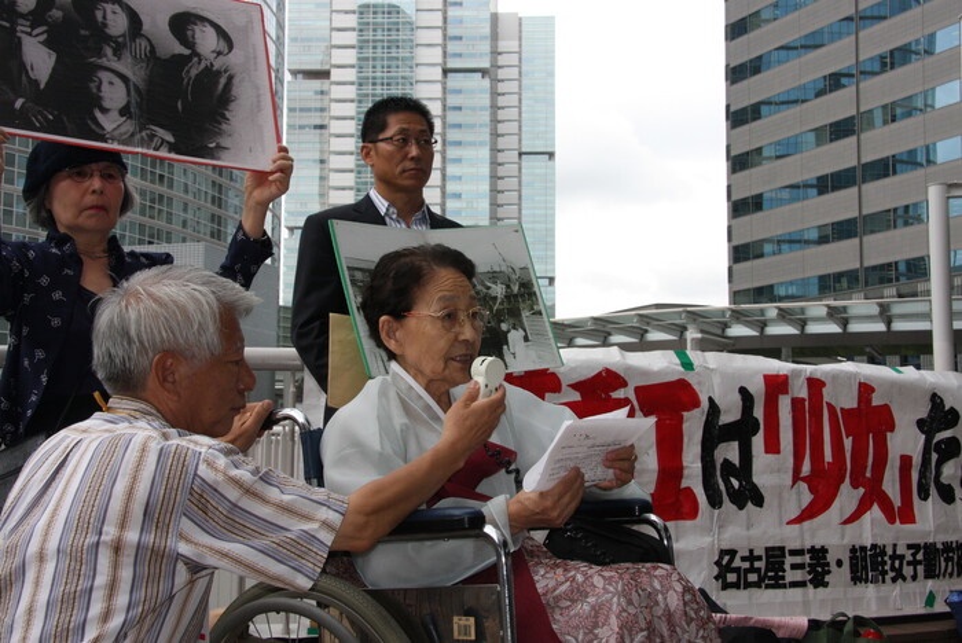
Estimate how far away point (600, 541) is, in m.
2.18
